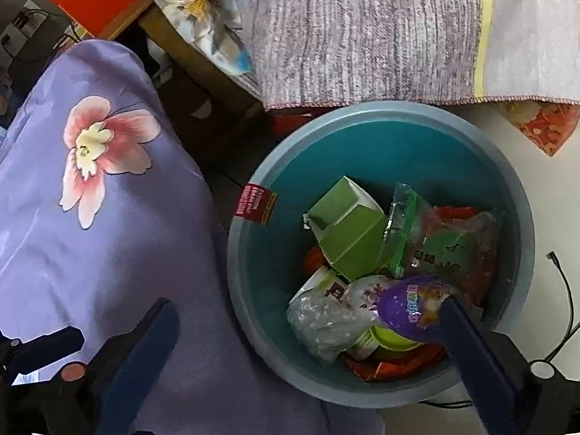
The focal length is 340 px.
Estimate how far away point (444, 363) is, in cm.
20.7
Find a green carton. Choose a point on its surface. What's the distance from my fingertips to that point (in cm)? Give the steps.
Where the fingertips would meet: pixel (312, 302), depth ~ 12.9 cm
Green carton: pixel (346, 222), depth ~ 28.3 cm
Forward = object depth - fingertip depth = 28.3 - 12.9 = 15.4 cm
Right of the fingertips ~ 3.0 cm
Down from the fingertips ~ -2.4 cm
Straight-line distance = sqrt(forward**2 + right**2 + down**2) = sqrt(15.4**2 + 3.0**2 + (-2.4)**2) = 15.9 cm
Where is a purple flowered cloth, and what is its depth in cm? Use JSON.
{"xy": [93, 219], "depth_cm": 26.1}
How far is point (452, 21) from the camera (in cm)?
24.0
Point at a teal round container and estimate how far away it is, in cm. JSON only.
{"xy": [380, 145], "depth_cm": 29.7}
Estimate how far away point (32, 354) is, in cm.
13.8
